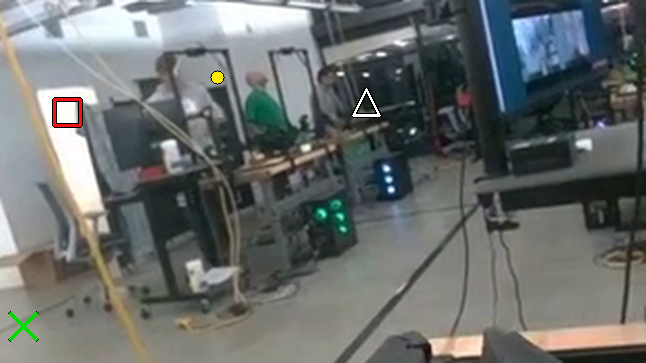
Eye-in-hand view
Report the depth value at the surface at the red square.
566 centimetres

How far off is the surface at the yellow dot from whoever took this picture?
556 centimetres

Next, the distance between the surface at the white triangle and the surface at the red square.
245 centimetres

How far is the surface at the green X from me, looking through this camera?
509 centimetres

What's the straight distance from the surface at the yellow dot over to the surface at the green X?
241 centimetres

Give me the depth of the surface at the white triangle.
583 centimetres

